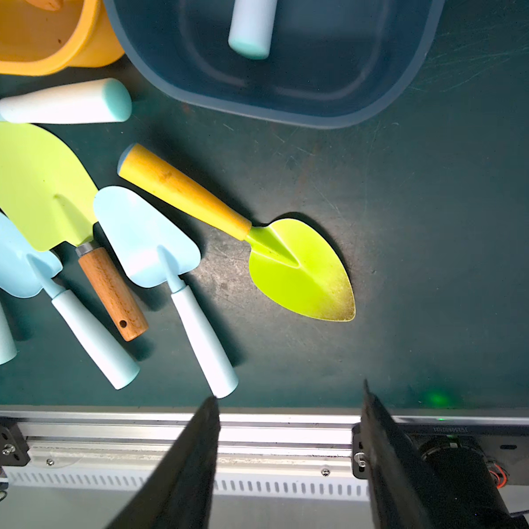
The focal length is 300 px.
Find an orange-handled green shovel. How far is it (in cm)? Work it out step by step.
Position in the image: (297, 270)
Endpoints: (173, 167), (354, 314)
Span in the image = √((354 - 173)² + (314 - 167)²) = 233 px
Actual span ≈ 18.7 cm
Depth = focal length × actual span / span in the image = 300 × 18.7 / 233 = 24.1 cm
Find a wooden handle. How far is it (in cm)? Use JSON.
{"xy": [141, 168], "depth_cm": 20.5}
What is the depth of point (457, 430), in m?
0.306
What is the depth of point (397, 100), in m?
0.212
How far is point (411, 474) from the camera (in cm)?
6.9
